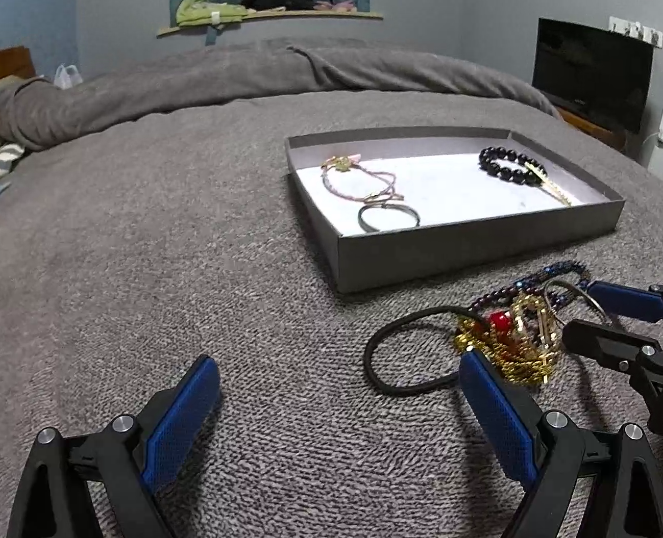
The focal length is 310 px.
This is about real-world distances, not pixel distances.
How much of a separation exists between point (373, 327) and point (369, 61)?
2.504ft

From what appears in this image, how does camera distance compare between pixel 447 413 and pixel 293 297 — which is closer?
pixel 447 413

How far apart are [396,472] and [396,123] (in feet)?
1.52

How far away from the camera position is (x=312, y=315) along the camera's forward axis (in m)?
0.16

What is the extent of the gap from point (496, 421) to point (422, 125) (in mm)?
471

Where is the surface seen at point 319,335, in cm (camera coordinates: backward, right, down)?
(-14.9, -0.6, 3.2)

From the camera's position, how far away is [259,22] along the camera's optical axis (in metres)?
1.65

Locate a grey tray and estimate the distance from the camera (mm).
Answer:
[473, 245], 166 mm

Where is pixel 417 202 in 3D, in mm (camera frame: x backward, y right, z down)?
(-248, 70, -55)

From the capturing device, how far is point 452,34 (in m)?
1.91

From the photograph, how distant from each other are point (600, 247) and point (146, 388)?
1.083 feet

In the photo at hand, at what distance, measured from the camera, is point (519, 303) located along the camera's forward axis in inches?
5.21

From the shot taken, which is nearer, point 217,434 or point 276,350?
point 217,434

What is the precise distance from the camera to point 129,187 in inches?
12.20

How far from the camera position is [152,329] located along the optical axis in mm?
153

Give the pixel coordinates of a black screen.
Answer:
(591, 71)

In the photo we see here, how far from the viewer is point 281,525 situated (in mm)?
80

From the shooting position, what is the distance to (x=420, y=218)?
22.8cm

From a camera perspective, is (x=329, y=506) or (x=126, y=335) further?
(x=126, y=335)
